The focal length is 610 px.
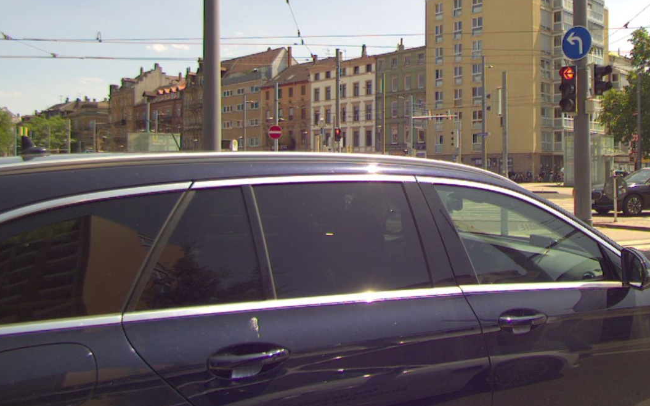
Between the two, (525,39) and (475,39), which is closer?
(525,39)

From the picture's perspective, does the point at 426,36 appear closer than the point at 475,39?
No

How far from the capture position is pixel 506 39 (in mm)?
67275

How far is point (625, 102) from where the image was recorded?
64572mm

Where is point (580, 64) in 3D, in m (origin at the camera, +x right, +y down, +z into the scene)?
(31.27, -16.17, 70.55)

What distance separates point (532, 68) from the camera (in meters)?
65.7

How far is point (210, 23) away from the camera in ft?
30.1

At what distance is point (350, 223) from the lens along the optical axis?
10.0 feet

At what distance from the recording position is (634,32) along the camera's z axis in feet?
214

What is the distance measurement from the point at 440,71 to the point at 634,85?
23.8 metres

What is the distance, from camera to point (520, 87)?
2604 inches

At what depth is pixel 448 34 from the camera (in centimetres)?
7339

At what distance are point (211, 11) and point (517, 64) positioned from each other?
62975 millimetres

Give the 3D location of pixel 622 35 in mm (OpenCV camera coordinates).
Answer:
(34310, -18469, 65789)

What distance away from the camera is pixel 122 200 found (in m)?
1.84

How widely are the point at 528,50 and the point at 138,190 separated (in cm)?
6945

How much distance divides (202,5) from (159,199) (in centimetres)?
793

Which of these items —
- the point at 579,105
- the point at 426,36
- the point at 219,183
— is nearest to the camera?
the point at 219,183

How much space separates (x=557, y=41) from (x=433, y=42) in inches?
2660

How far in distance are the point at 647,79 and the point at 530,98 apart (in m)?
12.5

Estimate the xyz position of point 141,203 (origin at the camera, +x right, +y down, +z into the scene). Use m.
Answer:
(-0.58, 0.00, 2.01)

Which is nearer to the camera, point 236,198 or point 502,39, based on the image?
point 236,198

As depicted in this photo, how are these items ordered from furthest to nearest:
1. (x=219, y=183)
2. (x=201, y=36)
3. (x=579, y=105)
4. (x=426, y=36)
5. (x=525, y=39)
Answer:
(x=426, y=36)
(x=579, y=105)
(x=525, y=39)
(x=201, y=36)
(x=219, y=183)
